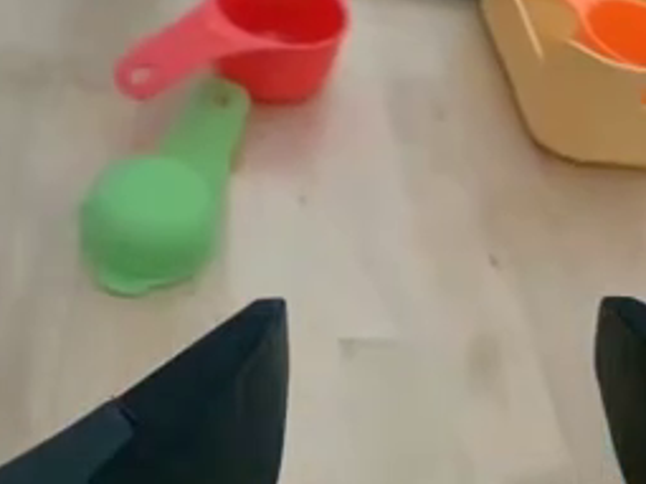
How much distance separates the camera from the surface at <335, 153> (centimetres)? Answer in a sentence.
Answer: Along the camera's viewing axis, the surface at <335, 153> is 43.8 cm out.
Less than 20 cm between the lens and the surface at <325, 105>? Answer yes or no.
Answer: no
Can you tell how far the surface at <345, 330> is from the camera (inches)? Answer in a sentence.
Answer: The distance between the lens and the surface at <345, 330> is 14.2 in.
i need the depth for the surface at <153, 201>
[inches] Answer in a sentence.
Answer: The depth of the surface at <153, 201> is 13.7 in.
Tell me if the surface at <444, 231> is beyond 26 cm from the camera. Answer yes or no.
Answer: yes
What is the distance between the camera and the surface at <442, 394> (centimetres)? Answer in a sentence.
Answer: The surface at <442, 394> lies at roughly 34.8 cm from the camera.
